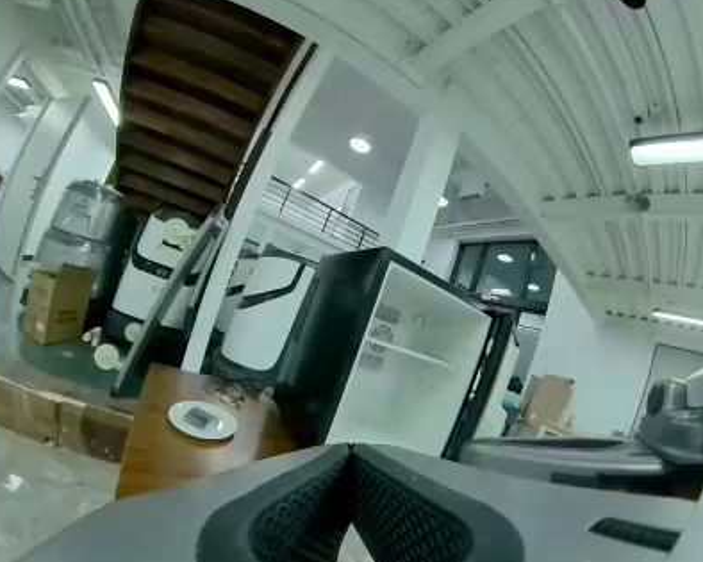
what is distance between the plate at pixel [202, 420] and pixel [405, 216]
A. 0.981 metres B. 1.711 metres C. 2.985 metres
B

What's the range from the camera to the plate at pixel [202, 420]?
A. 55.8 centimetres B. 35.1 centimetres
A

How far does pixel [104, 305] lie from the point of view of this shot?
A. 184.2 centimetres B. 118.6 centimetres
A

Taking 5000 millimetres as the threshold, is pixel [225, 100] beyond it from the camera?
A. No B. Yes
A

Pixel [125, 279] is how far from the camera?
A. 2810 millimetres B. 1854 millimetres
B

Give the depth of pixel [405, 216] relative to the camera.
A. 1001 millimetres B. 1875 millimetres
B

